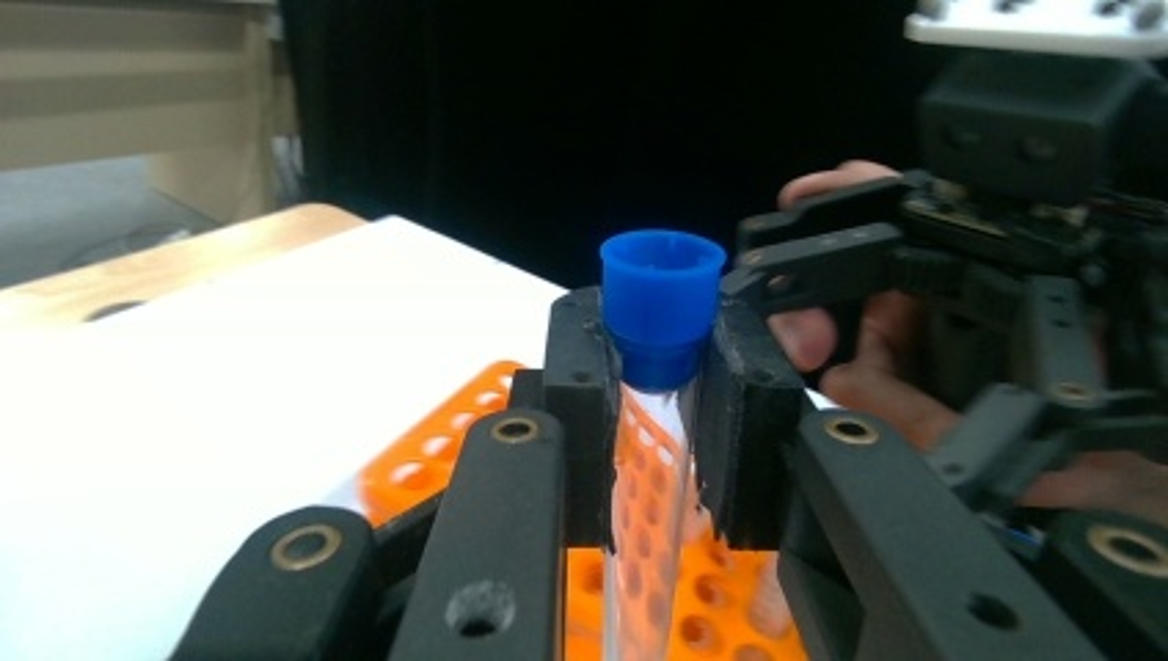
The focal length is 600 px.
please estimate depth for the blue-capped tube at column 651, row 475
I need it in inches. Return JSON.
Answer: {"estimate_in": 3.8}
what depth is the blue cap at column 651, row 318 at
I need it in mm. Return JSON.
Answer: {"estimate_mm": 89}
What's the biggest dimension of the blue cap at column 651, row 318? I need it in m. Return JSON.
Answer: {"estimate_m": 0.026}
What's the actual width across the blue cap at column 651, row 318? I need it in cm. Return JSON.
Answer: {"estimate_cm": 1.7}
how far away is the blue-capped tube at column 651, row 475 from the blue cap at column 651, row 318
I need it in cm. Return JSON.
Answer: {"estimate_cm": 2.6}
